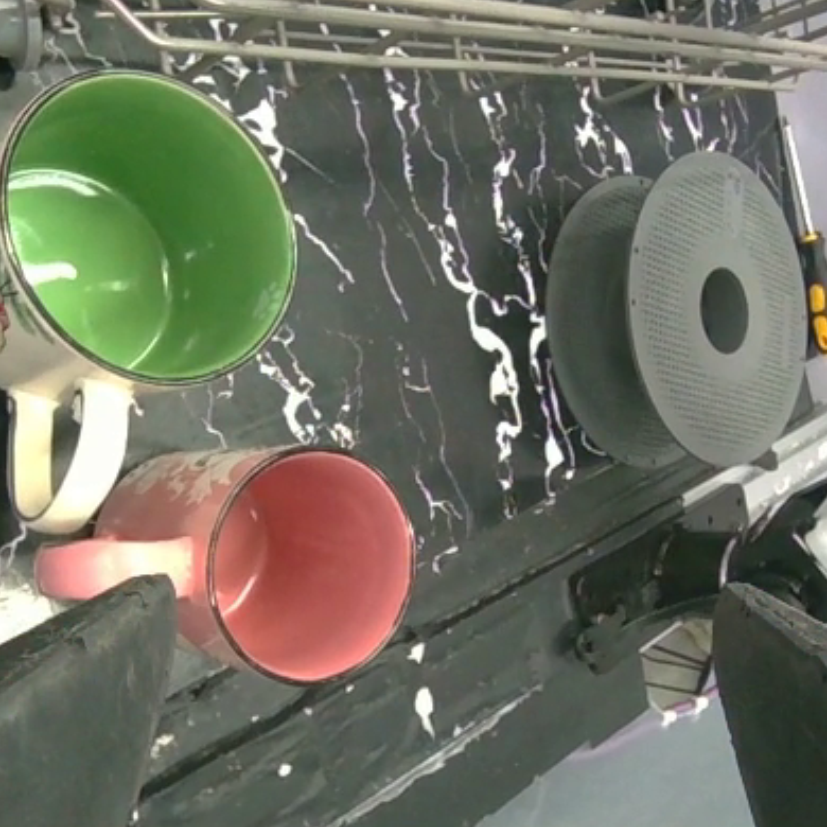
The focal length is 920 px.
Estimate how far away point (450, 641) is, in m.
0.524
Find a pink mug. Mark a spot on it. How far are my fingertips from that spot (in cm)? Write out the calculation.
Where the fingertips would meet: pixel (439, 599), depth ≈ 14.9 cm
Pink mug: pixel (274, 533), depth ≈ 41.7 cm
Forward = object depth − fingertip depth = 41.7 − 14.9 = 26.8 cm
Right of the fingertips ≈ -7.9 cm
Down from the fingertips ≈ 0.2 cm
Distance = √(forward² + right² + down²) = √(26.8² + (-7.9)² + 0.2²) = 27.9 cm
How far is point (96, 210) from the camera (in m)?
0.374
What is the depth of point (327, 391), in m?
0.466
